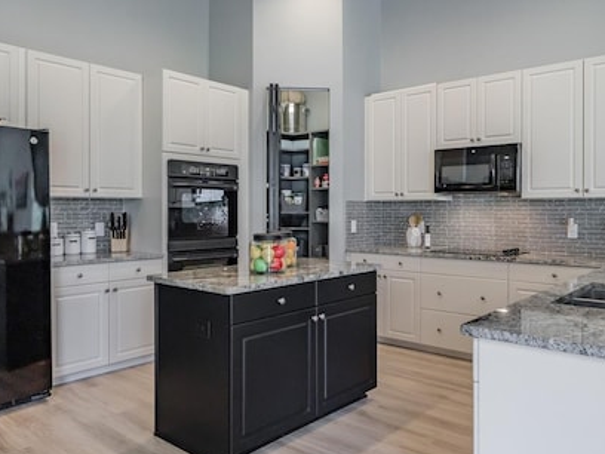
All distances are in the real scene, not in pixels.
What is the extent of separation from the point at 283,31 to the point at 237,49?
48 centimetres

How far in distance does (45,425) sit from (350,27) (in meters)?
4.08

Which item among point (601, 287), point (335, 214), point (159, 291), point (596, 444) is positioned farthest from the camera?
point (335, 214)

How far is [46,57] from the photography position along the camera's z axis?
12.6 ft

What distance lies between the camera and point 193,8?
525cm

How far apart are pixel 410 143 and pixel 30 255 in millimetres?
3188

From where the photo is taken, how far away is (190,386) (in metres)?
2.64

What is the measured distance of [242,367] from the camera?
249cm

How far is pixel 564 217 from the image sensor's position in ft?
13.8

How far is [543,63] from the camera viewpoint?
4.27 metres

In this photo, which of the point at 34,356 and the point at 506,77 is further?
the point at 506,77

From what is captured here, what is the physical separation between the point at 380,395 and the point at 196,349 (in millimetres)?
1429

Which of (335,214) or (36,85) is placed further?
(335,214)

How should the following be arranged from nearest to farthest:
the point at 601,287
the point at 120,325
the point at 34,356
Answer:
the point at 601,287 < the point at 34,356 < the point at 120,325

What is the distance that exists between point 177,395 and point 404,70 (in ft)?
12.7

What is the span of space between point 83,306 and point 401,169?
2.90 meters

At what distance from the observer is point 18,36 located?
4038 millimetres

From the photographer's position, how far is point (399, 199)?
489 centimetres

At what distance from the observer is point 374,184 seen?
5.03 m

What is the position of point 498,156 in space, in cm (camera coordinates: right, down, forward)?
(158, -56, 408)

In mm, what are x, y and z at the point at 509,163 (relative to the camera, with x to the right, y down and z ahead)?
(1640, -499, 4030)

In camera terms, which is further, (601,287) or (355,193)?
(355,193)

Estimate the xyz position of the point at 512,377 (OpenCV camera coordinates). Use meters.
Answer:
(0.60, 0.43, 1.47)
